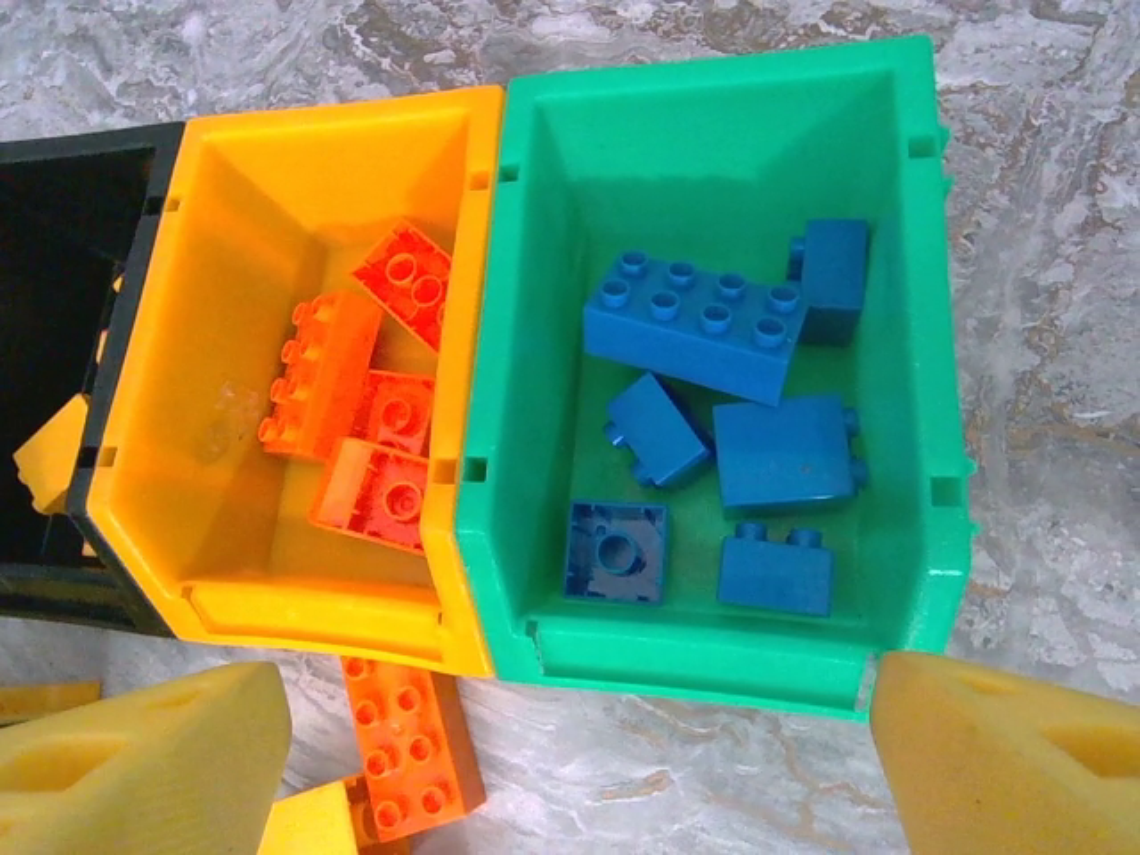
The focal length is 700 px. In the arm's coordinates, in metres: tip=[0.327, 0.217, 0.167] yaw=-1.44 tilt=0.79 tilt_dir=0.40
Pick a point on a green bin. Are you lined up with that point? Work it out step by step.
Green bin: at (713, 116)
Spot straight below the gripper: (683, 670)
Gap right in the picture ≈ 0.023 m
Gap up in the picture ≈ 0.154 m
Picture right, in the arm's axes = (cos(yaw), sin(yaw)) = (cos(-1.44), sin(-1.44)) = (0.130, -0.991)
Picture up, in the arm's axes = (-sin(yaw), cos(yaw)) = (0.991, 0.130)
Move = gap right * picture right + gap up * picture up = 0.023 * (0.130, -0.991) + 0.154 * (0.991, 0.130) = (0.156, -0.003) m
Goal = tip + move = (0.327, 0.217) + (0.156, -0.003) = (0.483, 0.214) m
Length of the move = sqrt(0.156^2 + (-0.003)^2) = 0.156 m
Lined up (within 0.02 m)? 0.156 >= 0.02, so no
